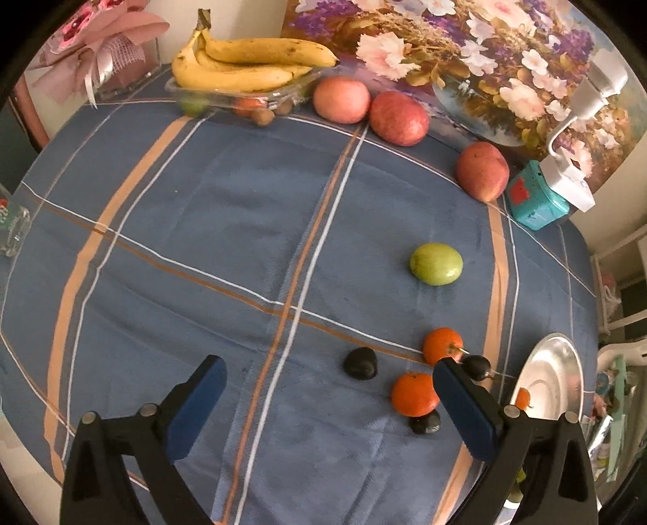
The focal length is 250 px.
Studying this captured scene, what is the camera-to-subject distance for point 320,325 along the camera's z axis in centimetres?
19.4

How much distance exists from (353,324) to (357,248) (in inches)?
2.70

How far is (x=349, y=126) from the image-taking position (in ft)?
0.89

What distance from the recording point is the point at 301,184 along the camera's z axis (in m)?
0.23

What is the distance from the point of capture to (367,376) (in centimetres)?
17.4

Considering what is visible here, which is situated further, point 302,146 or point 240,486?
point 302,146

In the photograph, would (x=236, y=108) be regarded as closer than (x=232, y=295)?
No

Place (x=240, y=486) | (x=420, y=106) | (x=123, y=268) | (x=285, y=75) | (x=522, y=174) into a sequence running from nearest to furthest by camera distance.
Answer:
(x=240, y=486) → (x=123, y=268) → (x=285, y=75) → (x=420, y=106) → (x=522, y=174)

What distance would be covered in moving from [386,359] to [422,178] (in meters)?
0.21

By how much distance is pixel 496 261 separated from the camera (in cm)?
24.6

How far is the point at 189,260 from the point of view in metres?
0.19

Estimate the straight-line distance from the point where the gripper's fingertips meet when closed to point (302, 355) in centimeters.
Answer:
6.0

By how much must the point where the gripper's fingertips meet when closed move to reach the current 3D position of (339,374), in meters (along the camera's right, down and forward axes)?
(0.010, 0.036, 0.054)

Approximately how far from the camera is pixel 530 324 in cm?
23.5

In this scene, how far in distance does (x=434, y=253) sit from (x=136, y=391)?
11.01 inches

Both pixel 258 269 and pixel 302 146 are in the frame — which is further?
pixel 302 146

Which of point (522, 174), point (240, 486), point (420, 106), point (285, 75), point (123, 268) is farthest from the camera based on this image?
point (522, 174)

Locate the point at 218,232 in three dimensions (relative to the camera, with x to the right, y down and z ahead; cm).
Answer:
(-9.6, -4.4, 20.0)

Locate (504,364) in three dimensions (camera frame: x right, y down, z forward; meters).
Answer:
(0.196, 0.090, 0.214)

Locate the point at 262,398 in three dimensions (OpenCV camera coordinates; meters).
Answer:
(-0.048, 0.086, 0.169)

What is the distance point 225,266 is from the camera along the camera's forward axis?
7.60 inches

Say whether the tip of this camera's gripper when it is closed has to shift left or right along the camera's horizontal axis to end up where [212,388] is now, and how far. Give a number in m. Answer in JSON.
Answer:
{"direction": "left", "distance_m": 0.046}

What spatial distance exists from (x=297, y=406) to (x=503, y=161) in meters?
0.36

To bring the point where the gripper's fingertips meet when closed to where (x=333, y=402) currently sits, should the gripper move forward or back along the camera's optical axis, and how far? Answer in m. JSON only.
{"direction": "forward", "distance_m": 0.047}

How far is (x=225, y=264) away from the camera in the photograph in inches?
7.61

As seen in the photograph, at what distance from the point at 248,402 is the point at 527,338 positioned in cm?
31.7

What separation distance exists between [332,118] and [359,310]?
237 mm
